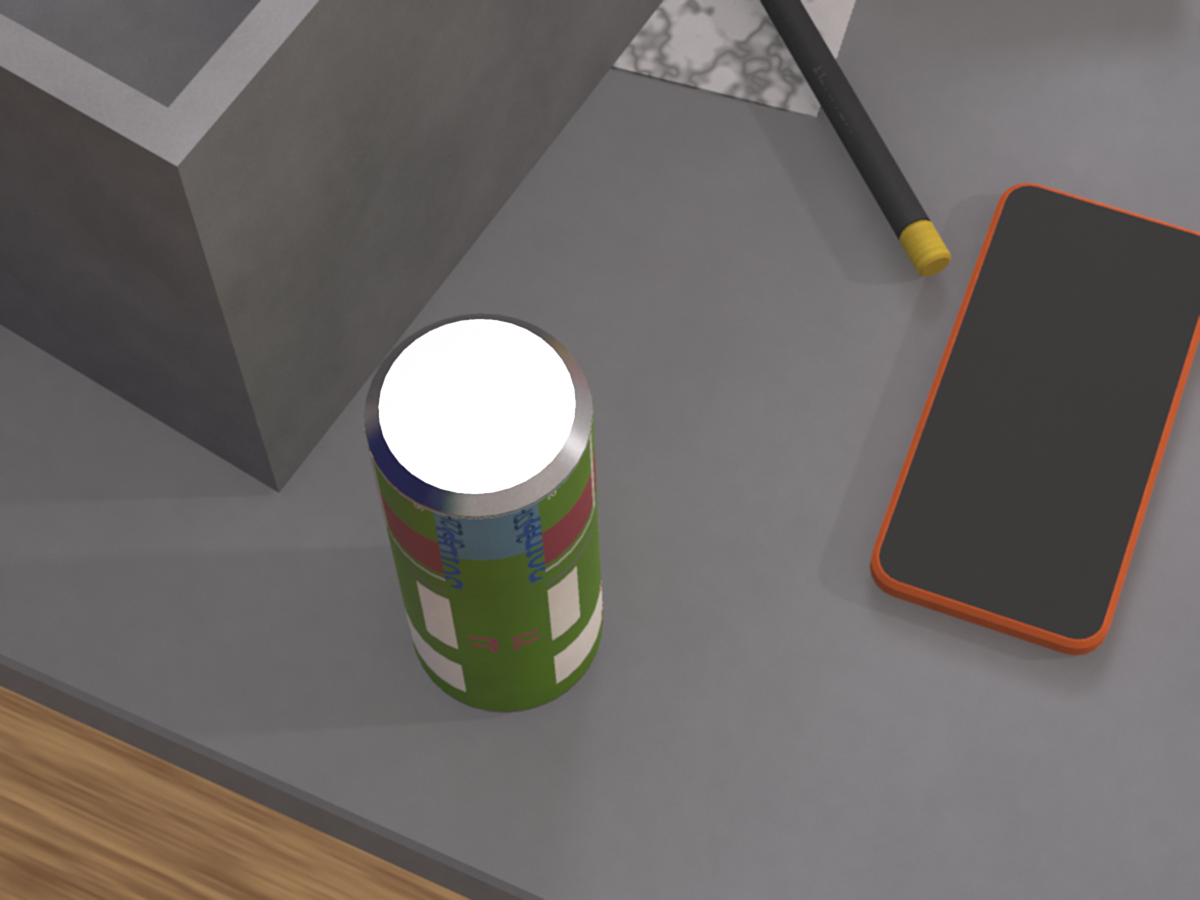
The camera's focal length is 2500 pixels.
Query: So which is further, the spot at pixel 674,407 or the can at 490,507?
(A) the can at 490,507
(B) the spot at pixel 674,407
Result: B
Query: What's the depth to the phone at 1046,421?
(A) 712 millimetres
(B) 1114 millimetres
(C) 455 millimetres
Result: A
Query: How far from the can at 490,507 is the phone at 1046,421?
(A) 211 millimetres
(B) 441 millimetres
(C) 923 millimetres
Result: A
